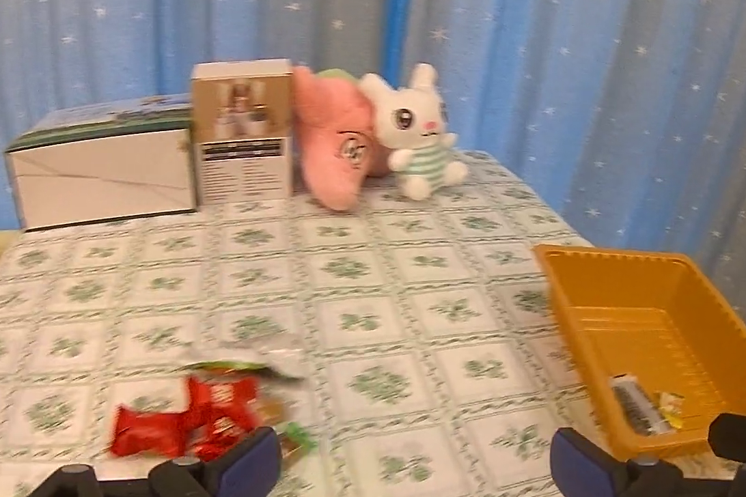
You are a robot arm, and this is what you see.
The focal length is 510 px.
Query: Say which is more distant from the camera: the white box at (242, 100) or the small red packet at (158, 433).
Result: The white box lies farther out.
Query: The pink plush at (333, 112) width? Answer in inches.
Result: Approximately 4.2 inches.
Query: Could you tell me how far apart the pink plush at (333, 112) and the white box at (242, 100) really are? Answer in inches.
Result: About 5.1 inches.
